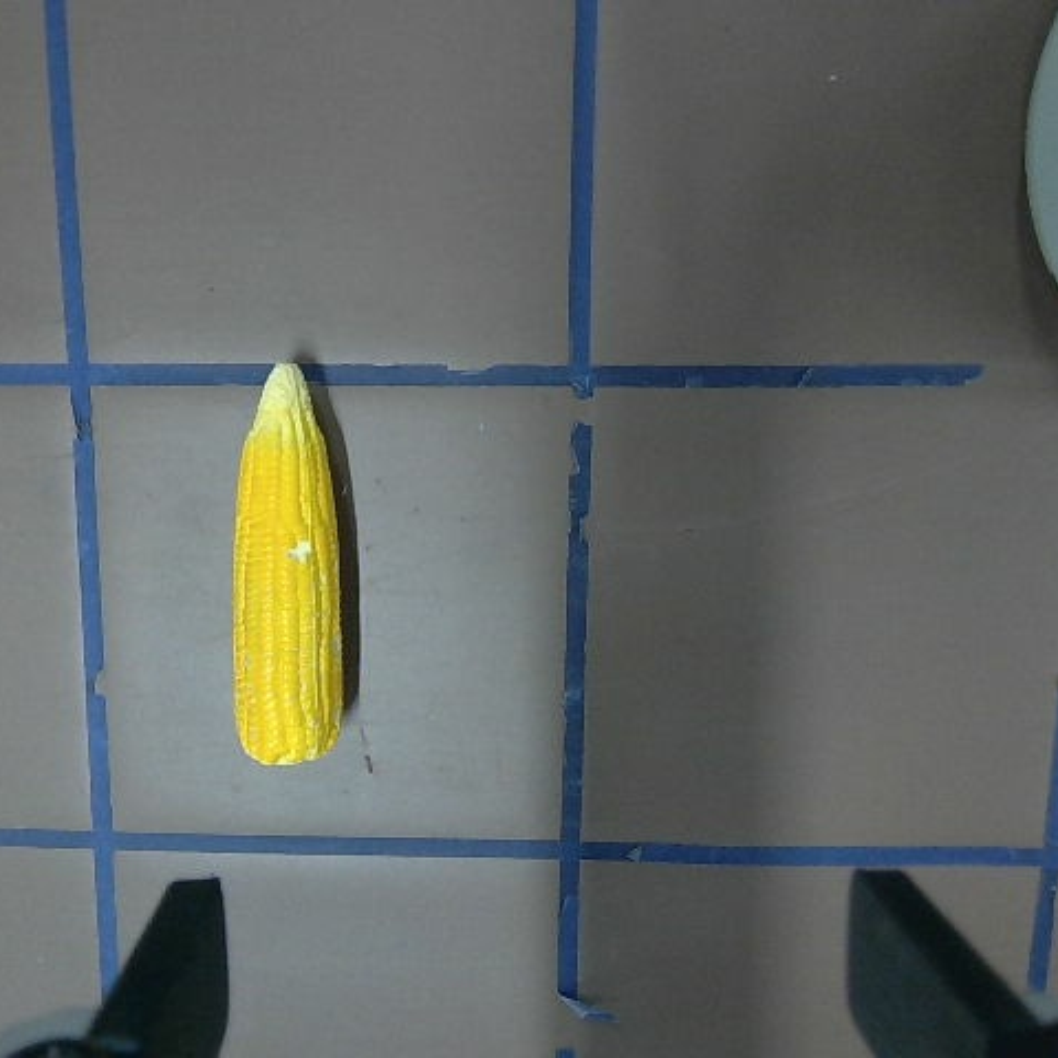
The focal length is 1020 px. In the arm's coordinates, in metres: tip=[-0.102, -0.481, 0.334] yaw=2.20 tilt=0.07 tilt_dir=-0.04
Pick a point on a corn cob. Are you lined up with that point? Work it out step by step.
Corn cob: at (289, 688)
Where the gripper would land: (504, 541)
Error right in the image ≈ -0.100 m
Error up in the image ≈ -0.063 m
Image right, in the arm's axes = (cos(yaw), sin(yaw)) = (cos(2.20), sin(2.20)) = (-0.589, 0.808)
Image up, in the arm's axes = (-sin(yaw), cos(yaw)) = (-0.808, -0.589)
Move = error right · image right + error up · image up = -0.100 · (-0.589, 0.808) + (-0.063) · (-0.808, -0.589) = (0.110, -0.044) m
Target = tip + move = (-0.102, -0.481) + (0.110, -0.044) = (0.008, -0.525) m
Length of the move = √(0.110² + (-0.044)²) = 0.118 m
Lined up (within 0.02 m)? 0.118 ≥ 0.02, so no
